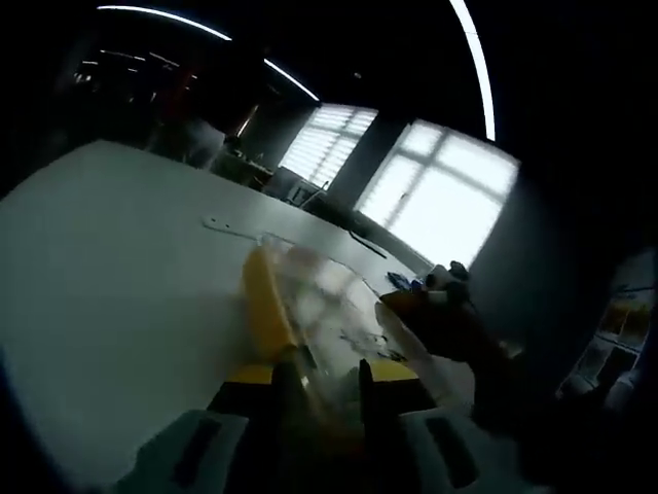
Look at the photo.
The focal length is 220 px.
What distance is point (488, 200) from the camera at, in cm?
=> I'd estimate 182.1cm.
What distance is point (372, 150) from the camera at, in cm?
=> I'd estimate 285.2cm.
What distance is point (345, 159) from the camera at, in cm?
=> I'd estimate 319.1cm.
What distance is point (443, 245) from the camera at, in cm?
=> I'd estimate 214.1cm.
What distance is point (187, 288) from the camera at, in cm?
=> I'd estimate 22.3cm.
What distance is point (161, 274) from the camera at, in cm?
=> I'd estimate 21.0cm.
